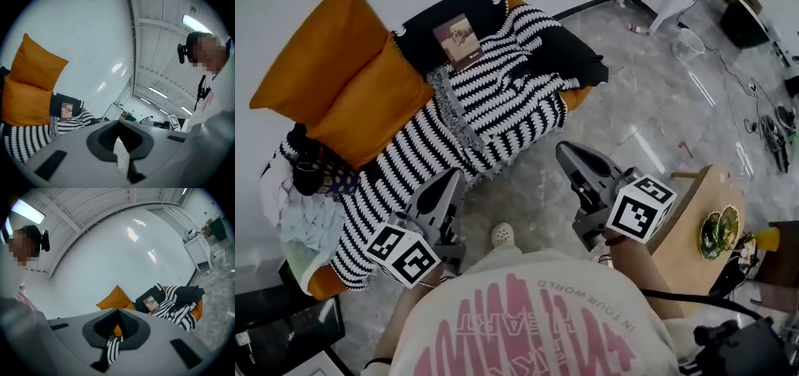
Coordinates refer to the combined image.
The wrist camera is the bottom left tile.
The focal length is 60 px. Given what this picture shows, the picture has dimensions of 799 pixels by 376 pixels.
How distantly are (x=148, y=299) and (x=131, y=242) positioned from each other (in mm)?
947

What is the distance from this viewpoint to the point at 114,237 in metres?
0.884

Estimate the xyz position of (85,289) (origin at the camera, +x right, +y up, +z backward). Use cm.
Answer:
(-59.7, -16.1, -94.7)

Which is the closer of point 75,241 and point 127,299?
point 127,299

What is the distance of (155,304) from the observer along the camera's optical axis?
61.0 centimetres

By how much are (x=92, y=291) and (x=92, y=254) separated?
0.693 metres

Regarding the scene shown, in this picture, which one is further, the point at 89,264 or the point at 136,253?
the point at 89,264

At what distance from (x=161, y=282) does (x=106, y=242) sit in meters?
1.177

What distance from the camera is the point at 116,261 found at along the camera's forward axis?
0.869m

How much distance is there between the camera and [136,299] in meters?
0.801

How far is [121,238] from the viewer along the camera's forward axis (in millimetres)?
864

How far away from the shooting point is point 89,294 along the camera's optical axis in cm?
93.4

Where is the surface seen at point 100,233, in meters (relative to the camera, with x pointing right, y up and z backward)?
(-0.354, 0.978, -0.932)

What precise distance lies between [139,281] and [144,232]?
94.2cm

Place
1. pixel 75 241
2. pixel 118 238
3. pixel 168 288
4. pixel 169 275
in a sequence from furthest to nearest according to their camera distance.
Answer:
pixel 75 241
pixel 118 238
pixel 169 275
pixel 168 288

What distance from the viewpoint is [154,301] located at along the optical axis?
62.9 cm

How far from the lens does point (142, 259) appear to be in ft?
2.646
